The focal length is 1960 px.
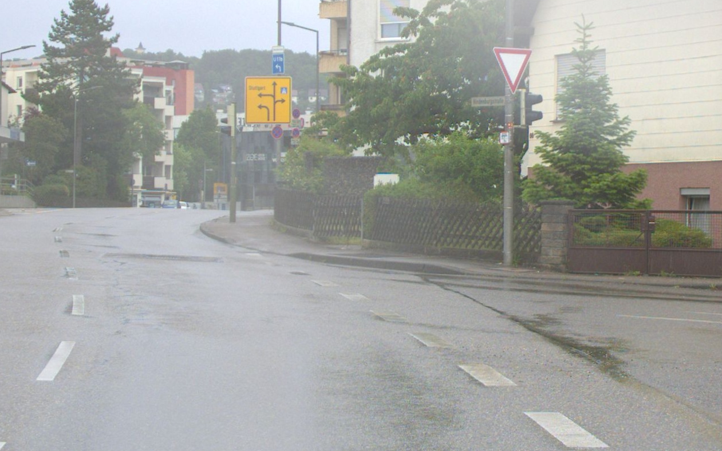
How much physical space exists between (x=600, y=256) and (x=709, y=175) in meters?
4.34

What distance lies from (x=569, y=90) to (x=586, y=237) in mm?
7679

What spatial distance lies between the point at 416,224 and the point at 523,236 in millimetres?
3933

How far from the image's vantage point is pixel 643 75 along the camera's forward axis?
118 ft

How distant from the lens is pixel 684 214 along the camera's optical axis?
3476cm

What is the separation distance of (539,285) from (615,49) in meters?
6.72

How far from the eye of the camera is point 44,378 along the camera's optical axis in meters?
14.1

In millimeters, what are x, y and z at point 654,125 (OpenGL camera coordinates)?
(5348, 1804, -35633)

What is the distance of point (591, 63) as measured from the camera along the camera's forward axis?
123 feet

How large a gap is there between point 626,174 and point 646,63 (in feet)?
15.1

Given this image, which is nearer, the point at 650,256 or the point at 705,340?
the point at 705,340

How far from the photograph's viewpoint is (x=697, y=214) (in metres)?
34.5

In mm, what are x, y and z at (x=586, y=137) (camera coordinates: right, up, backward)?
(3668, 1420, -31928)

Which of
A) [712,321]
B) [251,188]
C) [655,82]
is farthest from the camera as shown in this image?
[251,188]

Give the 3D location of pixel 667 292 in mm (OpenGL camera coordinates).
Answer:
(4069, -892, -26032)

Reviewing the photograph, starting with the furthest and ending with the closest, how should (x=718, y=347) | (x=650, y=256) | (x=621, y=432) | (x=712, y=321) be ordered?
(x=650, y=256) → (x=712, y=321) → (x=718, y=347) → (x=621, y=432)

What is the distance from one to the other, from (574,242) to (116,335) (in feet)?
47.7

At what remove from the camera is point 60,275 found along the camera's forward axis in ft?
85.1

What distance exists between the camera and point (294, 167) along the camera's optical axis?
53675 millimetres

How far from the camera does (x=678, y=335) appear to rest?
18816 millimetres

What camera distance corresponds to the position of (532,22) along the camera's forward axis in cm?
3857

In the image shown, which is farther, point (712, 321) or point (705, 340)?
point (712, 321)

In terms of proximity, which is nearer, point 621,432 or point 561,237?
point 621,432
